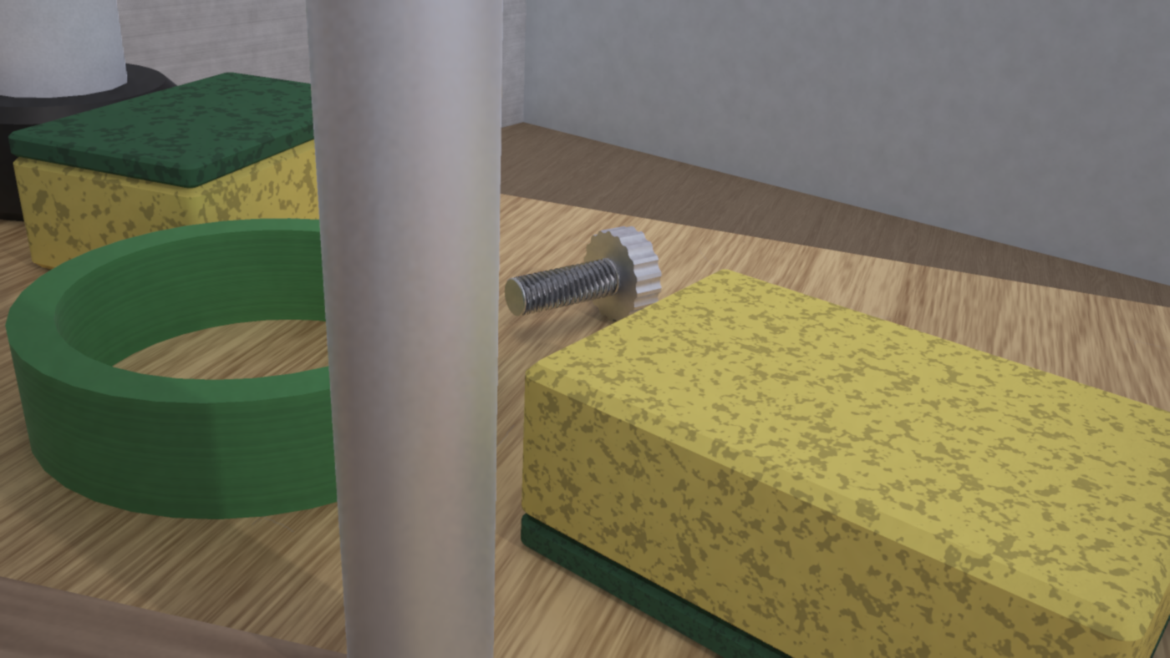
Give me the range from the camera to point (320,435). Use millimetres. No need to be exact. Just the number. 187
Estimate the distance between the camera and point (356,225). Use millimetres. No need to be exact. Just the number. 108
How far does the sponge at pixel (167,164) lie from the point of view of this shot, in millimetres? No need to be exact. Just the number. 254
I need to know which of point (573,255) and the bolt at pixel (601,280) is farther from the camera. point (573,255)
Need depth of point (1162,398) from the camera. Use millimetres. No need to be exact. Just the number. 248
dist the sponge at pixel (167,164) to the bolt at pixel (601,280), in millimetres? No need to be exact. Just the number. 109
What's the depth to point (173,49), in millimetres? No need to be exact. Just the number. 2741
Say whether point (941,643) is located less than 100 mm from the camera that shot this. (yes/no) no
